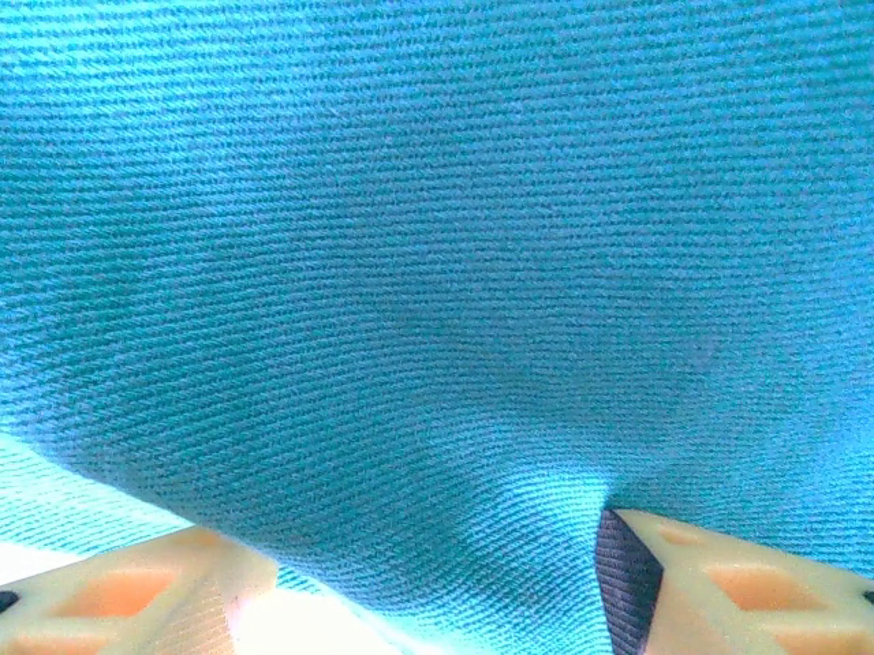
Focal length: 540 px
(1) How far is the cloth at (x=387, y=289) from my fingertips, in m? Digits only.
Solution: 0.045
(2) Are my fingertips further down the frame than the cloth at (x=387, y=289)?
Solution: yes
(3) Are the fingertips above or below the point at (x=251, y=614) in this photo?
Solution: above
